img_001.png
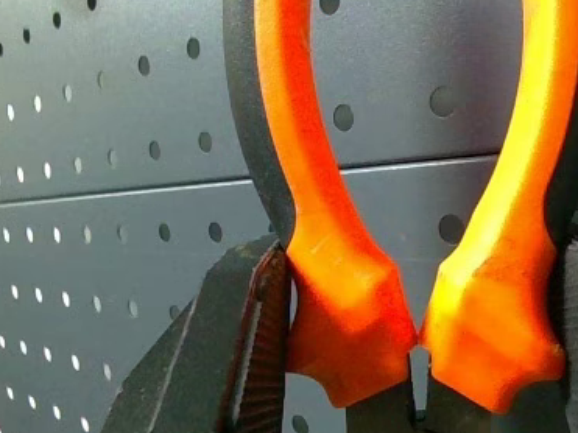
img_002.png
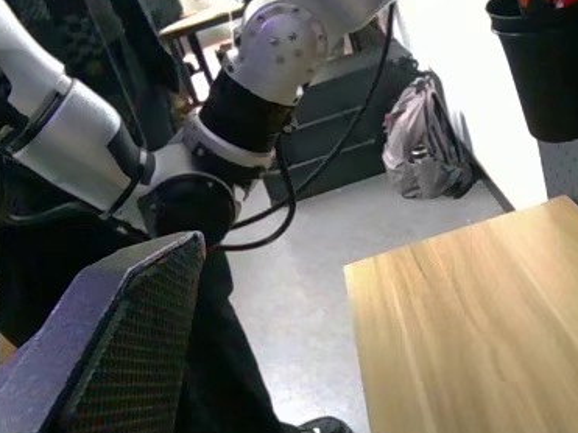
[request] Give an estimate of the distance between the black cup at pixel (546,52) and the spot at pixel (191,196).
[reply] 26.3 cm
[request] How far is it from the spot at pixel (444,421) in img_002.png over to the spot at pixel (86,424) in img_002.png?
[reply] 45.8 cm
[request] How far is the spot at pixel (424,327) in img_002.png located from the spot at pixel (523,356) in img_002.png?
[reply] 10.8 cm
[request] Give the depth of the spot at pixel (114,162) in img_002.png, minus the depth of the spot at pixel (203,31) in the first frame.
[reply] 25.9 cm
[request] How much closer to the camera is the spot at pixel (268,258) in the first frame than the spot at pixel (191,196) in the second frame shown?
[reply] 34.1 cm
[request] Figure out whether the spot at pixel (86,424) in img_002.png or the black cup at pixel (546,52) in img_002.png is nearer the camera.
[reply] the spot at pixel (86,424) in img_002.png
